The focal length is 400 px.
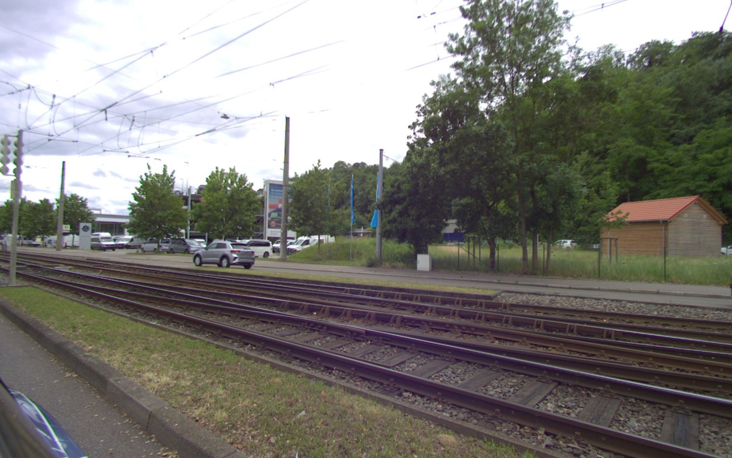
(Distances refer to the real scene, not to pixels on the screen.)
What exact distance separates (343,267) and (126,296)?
1724 cm

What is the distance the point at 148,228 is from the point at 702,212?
1994 inches

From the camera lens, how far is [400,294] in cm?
1158

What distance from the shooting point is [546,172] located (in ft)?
65.8

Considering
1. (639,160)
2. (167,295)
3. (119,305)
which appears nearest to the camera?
(119,305)

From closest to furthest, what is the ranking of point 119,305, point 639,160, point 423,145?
point 119,305 < point 423,145 < point 639,160

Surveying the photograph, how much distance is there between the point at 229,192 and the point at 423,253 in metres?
21.6

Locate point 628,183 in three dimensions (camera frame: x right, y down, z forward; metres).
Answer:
(32.22, -5.42, 49.20)

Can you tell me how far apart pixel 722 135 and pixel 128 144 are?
56245 millimetres

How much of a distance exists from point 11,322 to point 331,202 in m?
24.4

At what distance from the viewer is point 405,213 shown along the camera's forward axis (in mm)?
25556

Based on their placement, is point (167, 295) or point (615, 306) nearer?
point (615, 306)

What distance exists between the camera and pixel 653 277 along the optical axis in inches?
722

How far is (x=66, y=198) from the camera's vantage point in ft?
192

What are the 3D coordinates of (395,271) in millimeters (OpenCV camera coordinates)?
(1827, 2509, 24647)

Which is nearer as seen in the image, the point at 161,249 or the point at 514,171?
the point at 514,171

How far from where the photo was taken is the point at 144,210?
42.3 meters

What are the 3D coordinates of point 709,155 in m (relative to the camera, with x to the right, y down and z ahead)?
(35.43, -7.35, 41.32)

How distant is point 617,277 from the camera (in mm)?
18819

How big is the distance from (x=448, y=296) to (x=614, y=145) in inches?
1832

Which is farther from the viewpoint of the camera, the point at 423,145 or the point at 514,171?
the point at 423,145

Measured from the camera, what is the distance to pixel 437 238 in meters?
24.8

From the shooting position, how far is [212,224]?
3620 cm
